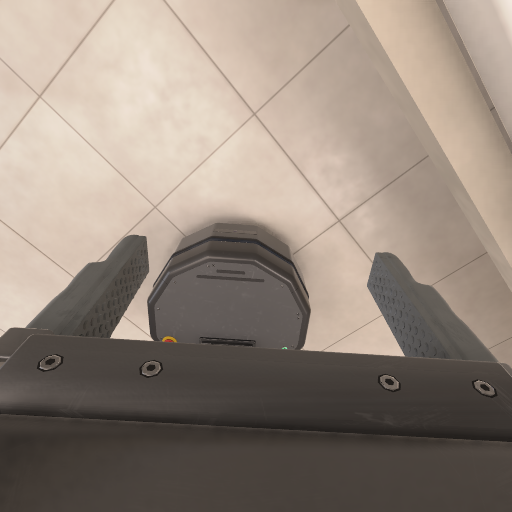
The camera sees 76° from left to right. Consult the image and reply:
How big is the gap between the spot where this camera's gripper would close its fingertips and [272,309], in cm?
84.9

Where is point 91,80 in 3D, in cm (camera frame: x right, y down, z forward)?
(-47.6, -50.8, 94.9)

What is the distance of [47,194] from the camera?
1.106 meters

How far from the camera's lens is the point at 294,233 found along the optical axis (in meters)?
1.164

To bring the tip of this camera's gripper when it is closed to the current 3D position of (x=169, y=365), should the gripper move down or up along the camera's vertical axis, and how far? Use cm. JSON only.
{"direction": "down", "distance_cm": 2.1}

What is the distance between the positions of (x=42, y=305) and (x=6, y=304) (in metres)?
0.144

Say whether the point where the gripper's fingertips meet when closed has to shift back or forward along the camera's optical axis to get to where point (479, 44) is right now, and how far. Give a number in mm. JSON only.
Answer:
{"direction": "forward", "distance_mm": 45}

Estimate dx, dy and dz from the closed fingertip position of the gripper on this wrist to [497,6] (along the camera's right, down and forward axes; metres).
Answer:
(0.128, -0.137, 0.013)

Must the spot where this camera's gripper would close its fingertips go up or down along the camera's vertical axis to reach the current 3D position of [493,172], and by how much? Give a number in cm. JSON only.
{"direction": "up", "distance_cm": 7.1}

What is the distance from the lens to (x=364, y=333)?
1368 mm

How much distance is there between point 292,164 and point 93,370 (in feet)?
3.436

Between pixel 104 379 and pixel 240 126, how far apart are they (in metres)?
1.028

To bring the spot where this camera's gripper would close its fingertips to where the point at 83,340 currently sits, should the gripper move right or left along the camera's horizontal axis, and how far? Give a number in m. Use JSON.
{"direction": "left", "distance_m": 0.041}

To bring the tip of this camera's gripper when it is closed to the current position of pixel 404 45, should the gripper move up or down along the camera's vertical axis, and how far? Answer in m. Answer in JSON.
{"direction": "up", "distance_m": 0.150}

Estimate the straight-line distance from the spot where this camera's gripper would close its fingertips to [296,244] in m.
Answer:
1.031

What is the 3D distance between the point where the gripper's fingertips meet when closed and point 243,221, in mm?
990

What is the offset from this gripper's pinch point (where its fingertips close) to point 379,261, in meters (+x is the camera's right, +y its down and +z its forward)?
(0.056, 0.000, -0.009)

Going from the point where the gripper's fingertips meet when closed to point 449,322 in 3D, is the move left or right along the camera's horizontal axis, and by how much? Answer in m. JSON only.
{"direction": "right", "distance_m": 0.064}

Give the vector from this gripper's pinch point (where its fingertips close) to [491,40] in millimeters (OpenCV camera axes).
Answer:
(139, -132, 33)

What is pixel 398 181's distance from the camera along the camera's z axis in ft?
3.530
